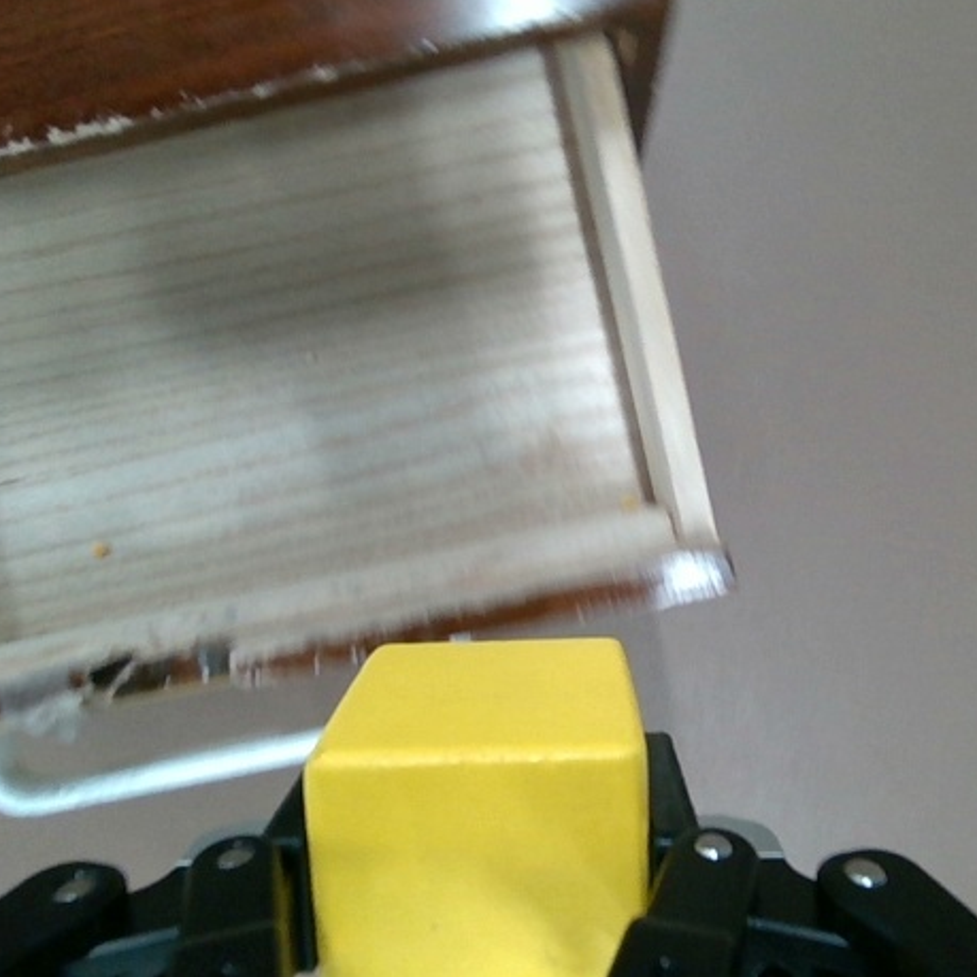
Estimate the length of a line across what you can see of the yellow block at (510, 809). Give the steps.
Actual size ≈ 4.9 cm
Edge pixels: (307, 809), (646, 809)
Size in the image = 646 − 307 = 339 px
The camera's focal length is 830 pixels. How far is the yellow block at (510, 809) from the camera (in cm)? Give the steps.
Depth = focal length × actual size / size in the image = 830 × 4.9 / 339 = 12.0 cm
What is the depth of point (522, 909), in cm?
11.9
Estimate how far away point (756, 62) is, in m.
0.423
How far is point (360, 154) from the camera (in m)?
0.289
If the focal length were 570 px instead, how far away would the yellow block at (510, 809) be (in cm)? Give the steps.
Depth = focal length × actual size / size in the image = 570 × 4.9 / 339 = 8.2 cm
